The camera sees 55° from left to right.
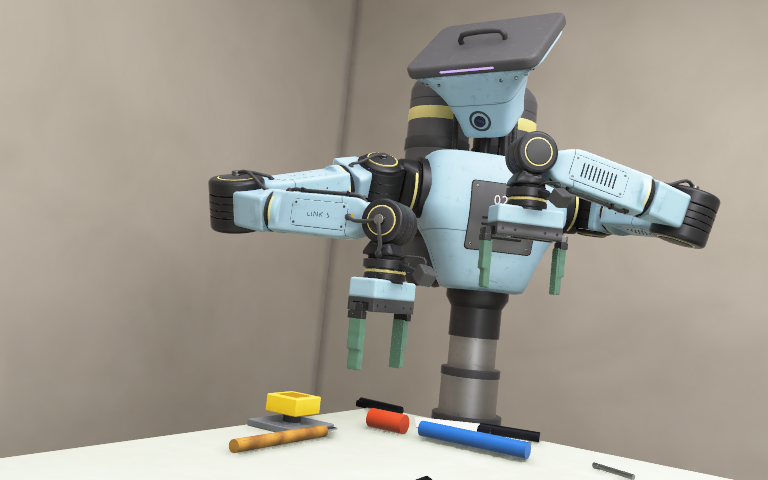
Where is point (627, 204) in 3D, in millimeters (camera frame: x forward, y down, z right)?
(1178, -57, 391)

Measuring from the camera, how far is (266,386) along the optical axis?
270.7 centimetres

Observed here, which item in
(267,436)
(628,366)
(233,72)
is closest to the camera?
(267,436)

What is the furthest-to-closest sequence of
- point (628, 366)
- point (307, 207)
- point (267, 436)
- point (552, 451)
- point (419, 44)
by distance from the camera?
point (419, 44), point (628, 366), point (307, 207), point (552, 451), point (267, 436)

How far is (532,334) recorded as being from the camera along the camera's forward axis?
2.493 meters

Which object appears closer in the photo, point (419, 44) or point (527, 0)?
point (527, 0)

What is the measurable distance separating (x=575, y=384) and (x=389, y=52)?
58.11 inches

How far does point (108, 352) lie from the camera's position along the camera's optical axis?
2126mm

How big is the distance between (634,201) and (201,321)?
1.633 metres

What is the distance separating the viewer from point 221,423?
2.521m

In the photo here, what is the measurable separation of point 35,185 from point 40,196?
0.032 meters

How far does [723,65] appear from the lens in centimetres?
226.4

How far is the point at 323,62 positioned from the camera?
9.527 feet

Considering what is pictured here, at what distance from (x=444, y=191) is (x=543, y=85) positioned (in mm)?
1319

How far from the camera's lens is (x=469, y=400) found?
1450mm

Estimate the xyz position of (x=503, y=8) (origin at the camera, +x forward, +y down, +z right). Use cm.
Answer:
(269.7, -85.2, 44.0)

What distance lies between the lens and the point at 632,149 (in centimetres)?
238.4

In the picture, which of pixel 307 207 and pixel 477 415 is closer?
pixel 307 207

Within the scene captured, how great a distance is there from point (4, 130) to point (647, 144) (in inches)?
73.80

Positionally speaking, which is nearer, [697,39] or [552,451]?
[552,451]

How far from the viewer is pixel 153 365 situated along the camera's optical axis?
2.265 metres

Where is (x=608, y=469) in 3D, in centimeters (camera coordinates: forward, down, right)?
(93.7, 29.3, 28.7)

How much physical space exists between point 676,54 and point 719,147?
1.111 feet
